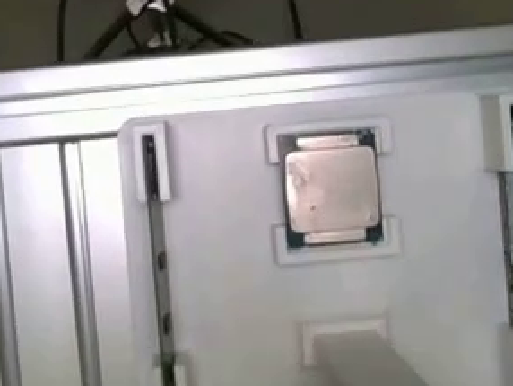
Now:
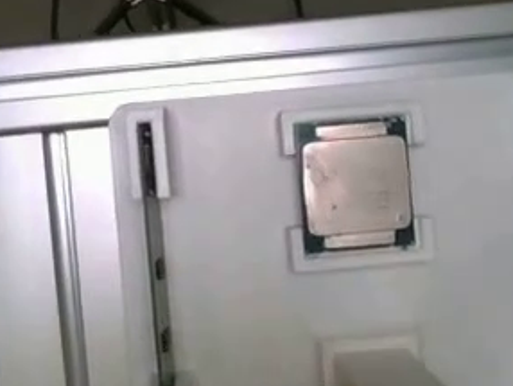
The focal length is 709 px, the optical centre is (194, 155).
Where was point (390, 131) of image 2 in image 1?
[361, 142]
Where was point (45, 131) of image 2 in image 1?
[61, 142]
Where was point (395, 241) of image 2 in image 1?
[366, 237]
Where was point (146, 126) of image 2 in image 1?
[149, 138]
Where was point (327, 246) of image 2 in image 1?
[307, 242]
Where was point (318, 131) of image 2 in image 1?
[299, 142]
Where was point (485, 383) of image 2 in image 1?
[445, 361]
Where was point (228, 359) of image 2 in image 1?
[221, 340]
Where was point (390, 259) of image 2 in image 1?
[361, 253]
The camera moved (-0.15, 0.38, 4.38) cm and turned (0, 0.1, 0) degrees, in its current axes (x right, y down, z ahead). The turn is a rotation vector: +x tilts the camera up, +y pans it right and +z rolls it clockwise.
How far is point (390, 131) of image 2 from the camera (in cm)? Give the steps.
Match in image 1: (361, 142)
Lens distortion: small
Corrected for the turn = (361, 142) rotated by (0, -0.1, 0) degrees = (360, 142)
Disparity in x = 360 - 390 = -30 px
Pixels from centre = 360 - 194 = 166 px
Depth = (focal length * move right - pixels from centre * move ahead) / disparity = (709 * (-0.15) - 166 * 4.38) / (-30) = (-106.35 - 727.08) / (-30) = -833.43 / (-30) = 27.8 cm
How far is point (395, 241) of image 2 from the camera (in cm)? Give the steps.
Match in image 1: (366, 237)
Lens distortion: small
Corrected for the turn = (366, 237) rotated by (0, -0.1, 0) degrees = (365, 237)
Disparity in x = 365 - 395 = -30 px
Pixels from centre = 365 - 194 = 171 px
Depth = (focal length * move right - pixels from centre * move ahead) / disparity = (709 * (-0.15) - 171 * 4.38) / (-30) = (-106.35 - 748.98) / (-30) = -855.33 / (-30) = 28.5 cm
